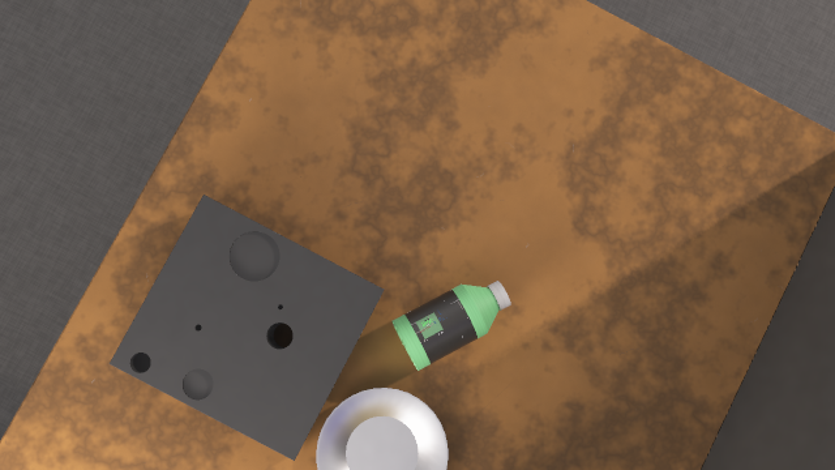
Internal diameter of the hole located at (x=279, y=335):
2.7 cm
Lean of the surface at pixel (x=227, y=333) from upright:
90 degrees
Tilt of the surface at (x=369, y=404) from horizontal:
22 degrees
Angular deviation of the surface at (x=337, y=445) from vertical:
65 degrees
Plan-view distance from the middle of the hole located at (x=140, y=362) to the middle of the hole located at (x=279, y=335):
14.1 cm
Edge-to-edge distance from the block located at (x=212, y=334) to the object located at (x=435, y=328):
2.3 cm
